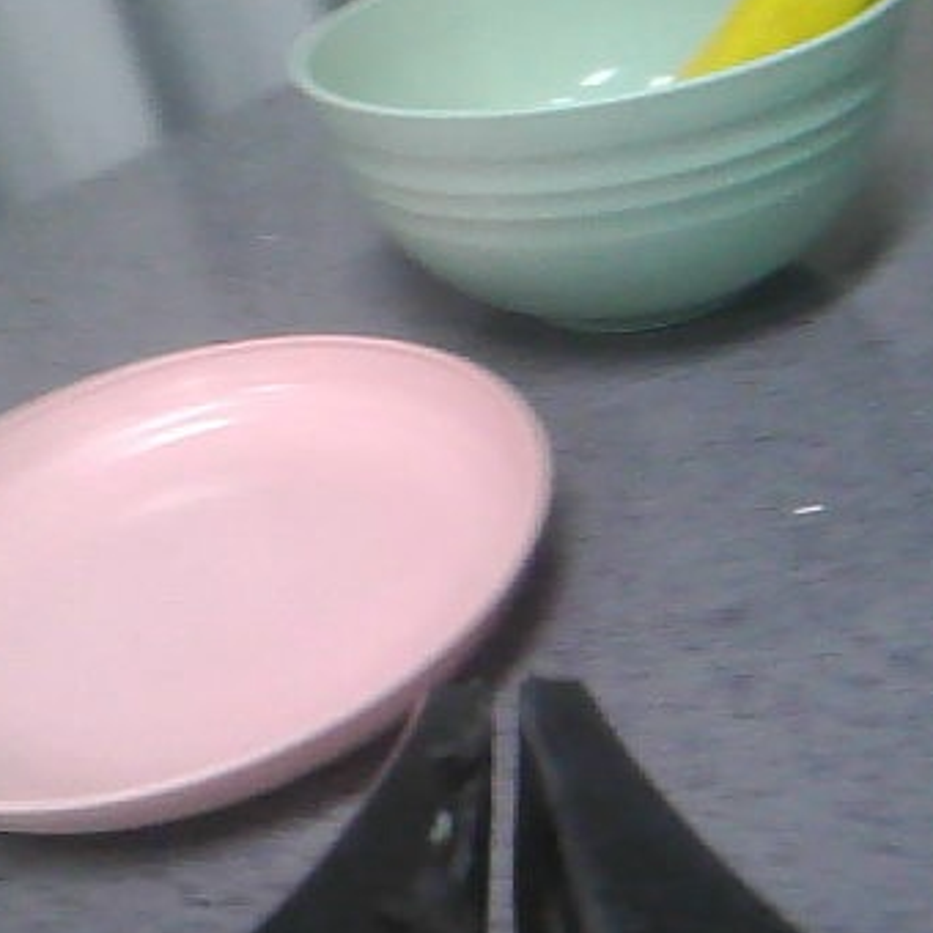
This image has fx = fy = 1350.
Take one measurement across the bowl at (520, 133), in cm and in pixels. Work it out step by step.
Physical size ≈ 16.0 cm
Edges: (350, 175), (891, 85)
Size in pixels = √((891 − 350)² + (175 − 85)²) = 548 px
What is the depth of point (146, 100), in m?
0.713
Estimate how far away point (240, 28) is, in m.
0.765
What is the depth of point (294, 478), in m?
0.398
